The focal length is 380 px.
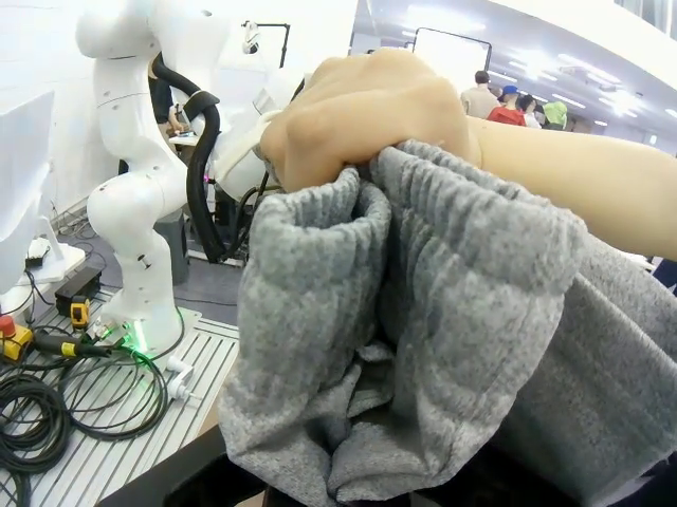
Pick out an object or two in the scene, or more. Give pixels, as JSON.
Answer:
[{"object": "fist", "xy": [361, 112]}]

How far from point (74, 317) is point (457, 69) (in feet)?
14.96

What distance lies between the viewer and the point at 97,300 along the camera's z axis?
2.856 ft

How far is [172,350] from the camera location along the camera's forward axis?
783 millimetres

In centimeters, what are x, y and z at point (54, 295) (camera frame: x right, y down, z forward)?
(-75.2, 8.9, 80.9)

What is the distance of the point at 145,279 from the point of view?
0.70 m

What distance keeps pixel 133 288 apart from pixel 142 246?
0.11 m

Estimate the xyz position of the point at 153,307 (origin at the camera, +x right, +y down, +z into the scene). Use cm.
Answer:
(-39.1, 9.8, 73.8)

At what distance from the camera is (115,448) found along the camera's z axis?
0.54 m

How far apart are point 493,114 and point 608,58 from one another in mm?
1966

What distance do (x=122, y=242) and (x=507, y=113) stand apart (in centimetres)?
383.0

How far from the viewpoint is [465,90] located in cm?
402.1

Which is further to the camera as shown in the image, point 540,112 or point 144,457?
point 540,112

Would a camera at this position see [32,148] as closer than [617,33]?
Yes

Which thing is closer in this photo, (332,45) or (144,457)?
(144,457)

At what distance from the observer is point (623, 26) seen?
265.5 centimetres

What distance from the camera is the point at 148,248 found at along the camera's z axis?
67.0cm

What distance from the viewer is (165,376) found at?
0.71 metres
